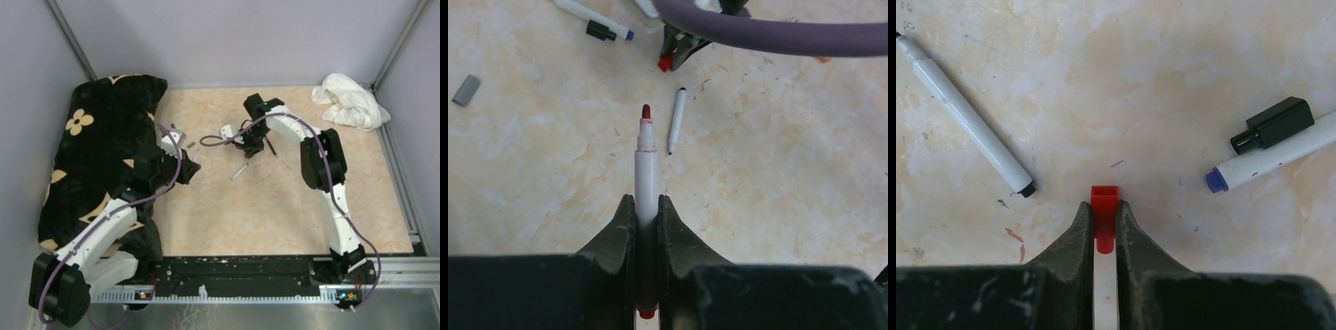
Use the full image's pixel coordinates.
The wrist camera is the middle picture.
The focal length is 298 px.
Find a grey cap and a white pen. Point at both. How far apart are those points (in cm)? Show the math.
Grey cap: at (465, 90), depth ≈ 27.9 cm
White pen: at (646, 155), depth ≈ 11.0 cm
Gap across the image ≈ 18.6 cm
Depth gap = 27.9 − 11.0 = 16.9 cm
Total distance = √(gap across the image² + depth gap²) = √(18.6² + 16.9²) = 25.1 cm
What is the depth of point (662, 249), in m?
0.09
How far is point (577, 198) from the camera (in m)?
0.29
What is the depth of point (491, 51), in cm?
30.4
